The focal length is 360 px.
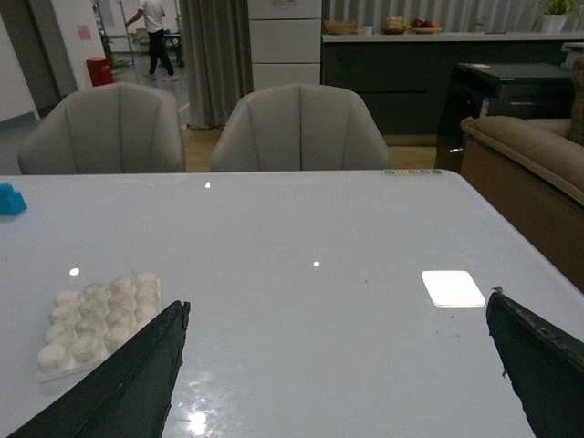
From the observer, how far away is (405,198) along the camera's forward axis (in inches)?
29.82

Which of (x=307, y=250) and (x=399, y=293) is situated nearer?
(x=399, y=293)

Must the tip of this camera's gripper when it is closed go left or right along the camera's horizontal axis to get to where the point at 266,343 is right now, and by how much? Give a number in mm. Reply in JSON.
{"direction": "left", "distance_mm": 38}

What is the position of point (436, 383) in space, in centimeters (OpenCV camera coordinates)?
(15.0, 16.7, 37.5)

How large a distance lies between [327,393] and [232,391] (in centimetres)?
9.7

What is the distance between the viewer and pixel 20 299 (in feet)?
1.598

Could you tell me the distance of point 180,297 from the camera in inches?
19.45

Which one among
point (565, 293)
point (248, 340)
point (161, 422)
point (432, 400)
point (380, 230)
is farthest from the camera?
point (380, 230)

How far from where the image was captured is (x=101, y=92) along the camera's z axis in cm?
100.2

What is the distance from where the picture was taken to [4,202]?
68.1cm

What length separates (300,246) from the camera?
603mm

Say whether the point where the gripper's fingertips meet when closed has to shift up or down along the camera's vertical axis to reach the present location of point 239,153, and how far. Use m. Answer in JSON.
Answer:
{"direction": "up", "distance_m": 0.203}

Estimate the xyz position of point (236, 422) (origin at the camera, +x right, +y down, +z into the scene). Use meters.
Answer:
(-0.052, 0.188, 0.339)

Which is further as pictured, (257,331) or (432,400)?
(257,331)

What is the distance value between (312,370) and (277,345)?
5.1 centimetres

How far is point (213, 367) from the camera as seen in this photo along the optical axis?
393 millimetres

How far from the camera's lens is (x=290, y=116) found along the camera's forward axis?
0.986 meters

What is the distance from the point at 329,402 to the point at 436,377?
118 millimetres

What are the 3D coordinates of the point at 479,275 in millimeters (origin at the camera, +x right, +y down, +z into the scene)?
(275, 76, 532)

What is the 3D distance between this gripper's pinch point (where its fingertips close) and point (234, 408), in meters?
0.305

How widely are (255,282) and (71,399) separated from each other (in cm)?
46.1

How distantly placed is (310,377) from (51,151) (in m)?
0.966

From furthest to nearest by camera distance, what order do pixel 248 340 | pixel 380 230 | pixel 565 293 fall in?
pixel 380 230
pixel 565 293
pixel 248 340

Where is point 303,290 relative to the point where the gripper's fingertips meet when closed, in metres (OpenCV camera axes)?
(0.007, 0.071, 0.406)

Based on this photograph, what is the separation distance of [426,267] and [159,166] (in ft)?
2.403

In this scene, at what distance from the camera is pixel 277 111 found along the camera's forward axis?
3.227 ft
